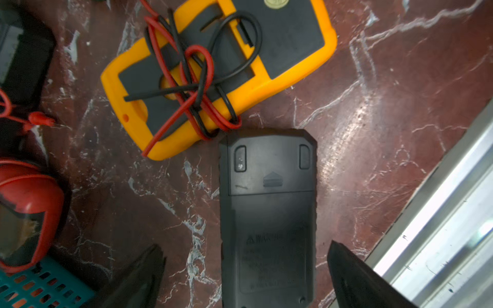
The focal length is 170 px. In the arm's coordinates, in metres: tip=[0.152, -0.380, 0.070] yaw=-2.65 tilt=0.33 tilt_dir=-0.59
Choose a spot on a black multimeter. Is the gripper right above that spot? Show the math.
Black multimeter: pixel (266, 213)
Spot straight below the gripper: (249, 235)
Gap right in the image ≈ 0.010 m
Gap up in the image ≈ 0.013 m
Image right, in the arm's axes = (cos(yaw), sin(yaw)) = (cos(-2.65), sin(-2.65)) = (-0.882, -0.472)
Image up, in the arm's axes = (-sin(yaw), cos(yaw)) = (0.472, -0.882)
Move = gap right · image right + gap up · image up = 0.010 · (-0.882, -0.472) + 0.013 · (0.472, -0.882) = (-0.003, -0.016) m
New position = tip + move = (0.152, -0.380) + (-0.003, -0.016) = (0.149, -0.396) m
Distance to move = √((-0.003)² + (-0.016)²) = 0.016 m
Lined up (within 0.02 m)? 0.016 < 0.02, so yes
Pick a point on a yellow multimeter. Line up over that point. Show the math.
Yellow multimeter: pixel (233, 57)
Spot straight below the gripper: (249, 235)
Gap right in the image ≈ -0.010 m
Gap up in the image ≈ 0.100 m
Image right, in the arm's axes = (cos(yaw), sin(yaw)) = (cos(-2.65), sin(-2.65)) = (-0.882, -0.472)
Image up, in the arm's axes = (-sin(yaw), cos(yaw)) = (0.472, -0.882)
Move = gap right · image right + gap up · image up = -0.010 · (-0.882, -0.472) + 0.100 · (0.472, -0.882) = (0.056, -0.083) m
New position = tip + move = (0.152, -0.380) + (0.056, -0.083) = (0.208, -0.463) m
Distance to move = √(0.056² + (-0.083)²) = 0.100 m
Lined up before the move (within 0.02 m)? 0.100 ≥ 0.02, so no
